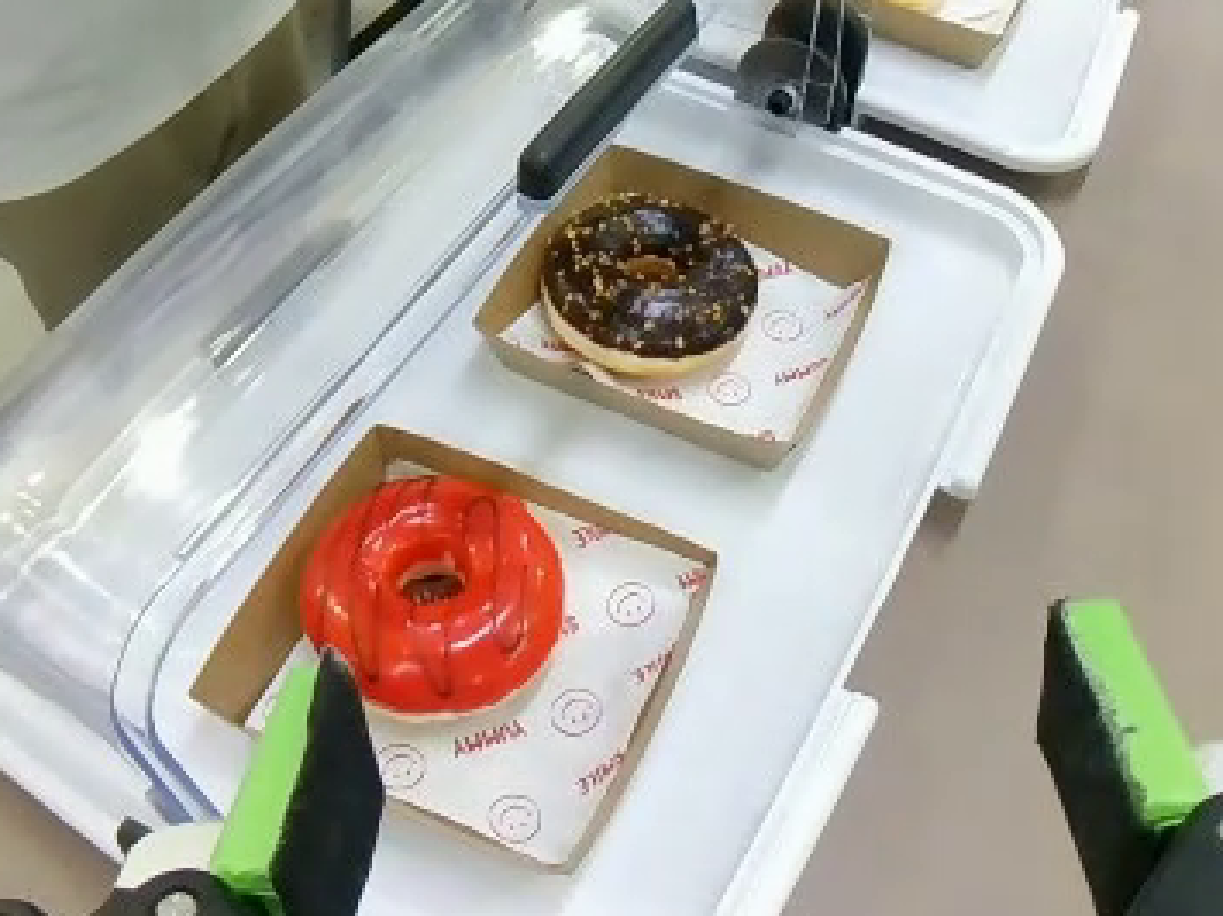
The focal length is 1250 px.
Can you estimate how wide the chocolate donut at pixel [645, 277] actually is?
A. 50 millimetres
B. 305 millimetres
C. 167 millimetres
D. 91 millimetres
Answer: D
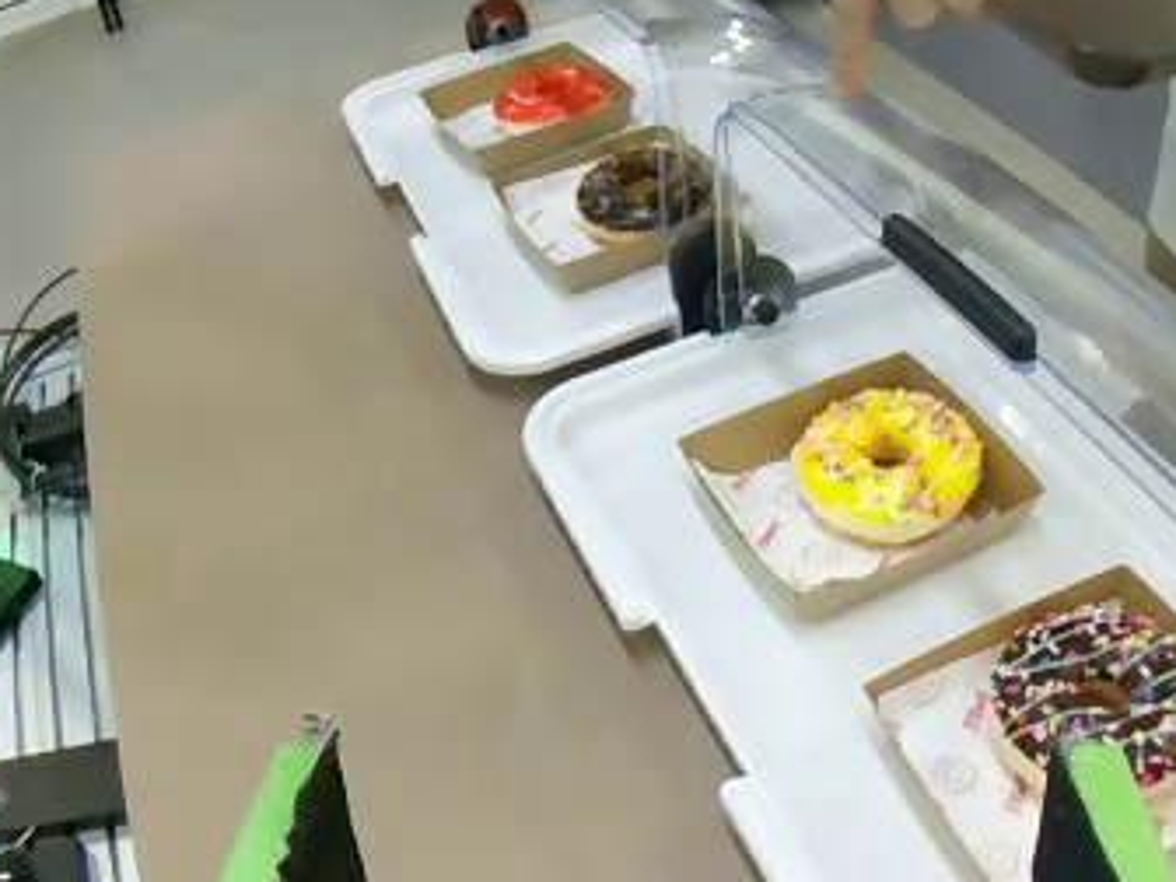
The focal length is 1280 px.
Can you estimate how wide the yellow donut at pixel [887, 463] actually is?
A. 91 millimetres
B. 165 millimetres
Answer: A
